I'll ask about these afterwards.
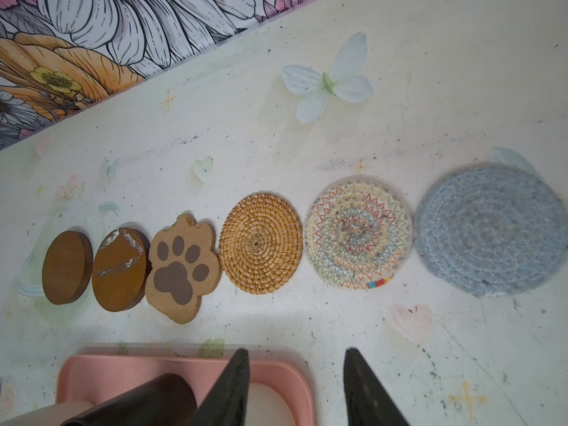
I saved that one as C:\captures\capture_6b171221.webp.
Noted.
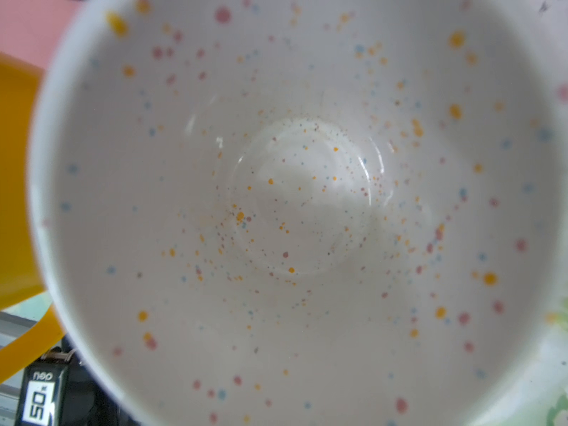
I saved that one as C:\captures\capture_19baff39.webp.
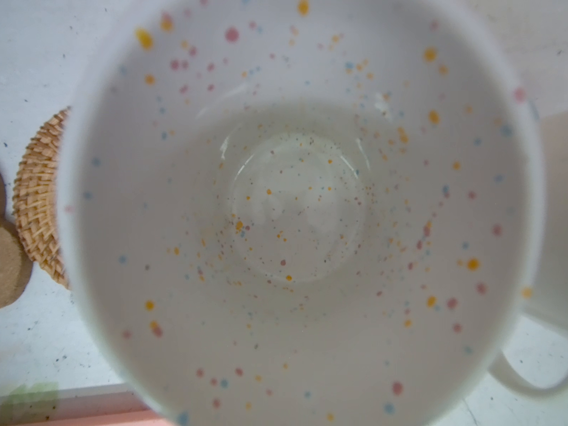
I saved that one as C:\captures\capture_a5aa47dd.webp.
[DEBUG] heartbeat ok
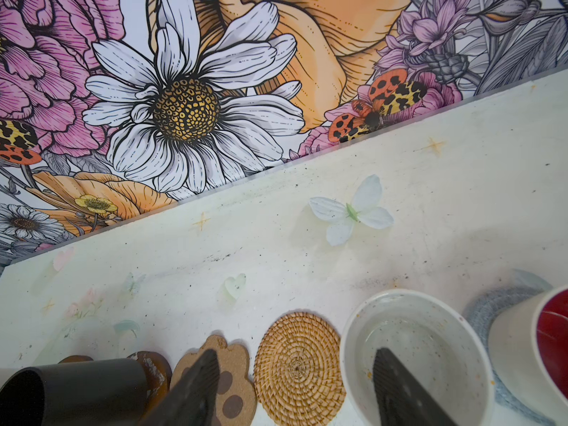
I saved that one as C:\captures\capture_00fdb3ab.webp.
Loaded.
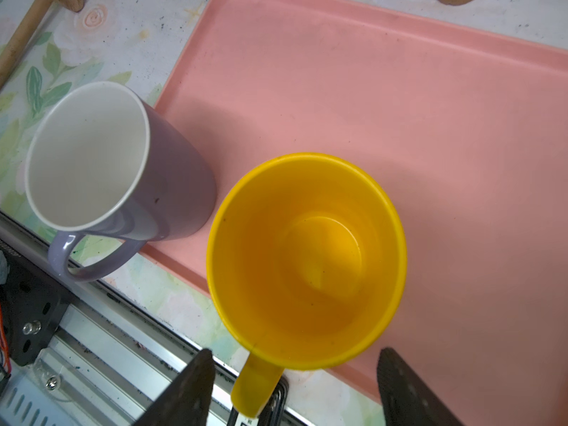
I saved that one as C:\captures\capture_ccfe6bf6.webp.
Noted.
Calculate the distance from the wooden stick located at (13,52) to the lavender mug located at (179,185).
approx 339 mm
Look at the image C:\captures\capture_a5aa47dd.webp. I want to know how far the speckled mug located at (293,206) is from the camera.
126 mm from the camera.
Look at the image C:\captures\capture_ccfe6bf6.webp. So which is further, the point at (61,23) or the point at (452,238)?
Probably the point at (61,23).
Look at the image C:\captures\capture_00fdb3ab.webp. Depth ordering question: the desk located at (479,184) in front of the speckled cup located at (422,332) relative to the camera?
no
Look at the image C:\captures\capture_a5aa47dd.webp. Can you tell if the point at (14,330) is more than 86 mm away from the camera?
yes
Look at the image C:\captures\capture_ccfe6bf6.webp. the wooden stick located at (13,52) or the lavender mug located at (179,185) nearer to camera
The closer one is the lavender mug.
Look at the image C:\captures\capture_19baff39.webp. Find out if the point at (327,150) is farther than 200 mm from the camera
no
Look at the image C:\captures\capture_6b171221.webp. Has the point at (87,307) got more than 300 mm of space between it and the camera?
yes
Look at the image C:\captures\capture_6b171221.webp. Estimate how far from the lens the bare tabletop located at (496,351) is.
Depth: 176 mm.
